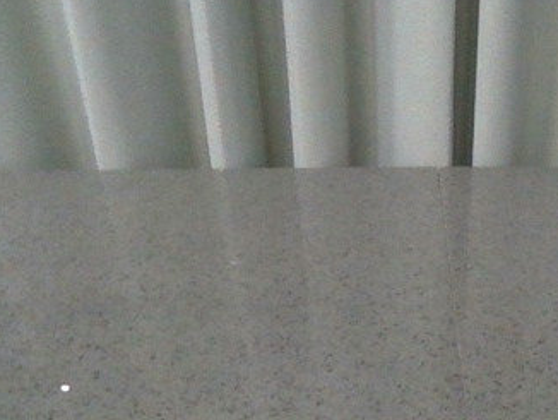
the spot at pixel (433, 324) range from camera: 0.41 meters
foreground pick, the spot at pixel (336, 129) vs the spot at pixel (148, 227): The spot at pixel (148, 227)
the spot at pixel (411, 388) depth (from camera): 0.36 meters
